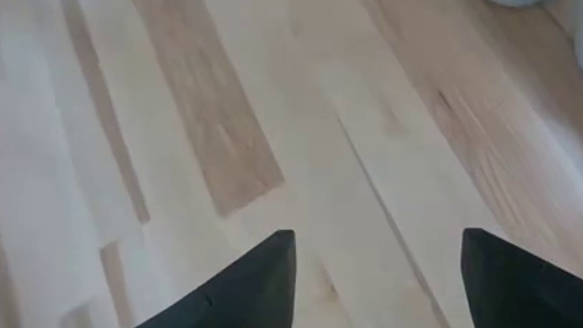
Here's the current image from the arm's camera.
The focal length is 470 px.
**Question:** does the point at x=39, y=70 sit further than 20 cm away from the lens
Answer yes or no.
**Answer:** yes

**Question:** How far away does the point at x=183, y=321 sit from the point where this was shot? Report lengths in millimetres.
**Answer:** Approximately 65 mm.

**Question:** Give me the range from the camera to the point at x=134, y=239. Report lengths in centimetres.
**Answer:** Its depth is about 30.0 cm.

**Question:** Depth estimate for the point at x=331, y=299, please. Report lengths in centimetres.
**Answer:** Around 24.0 cm.

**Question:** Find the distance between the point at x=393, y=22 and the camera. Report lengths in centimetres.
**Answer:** Roughly 26.0 cm.

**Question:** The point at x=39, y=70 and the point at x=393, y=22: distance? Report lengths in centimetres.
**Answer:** About 27.1 cm apart.

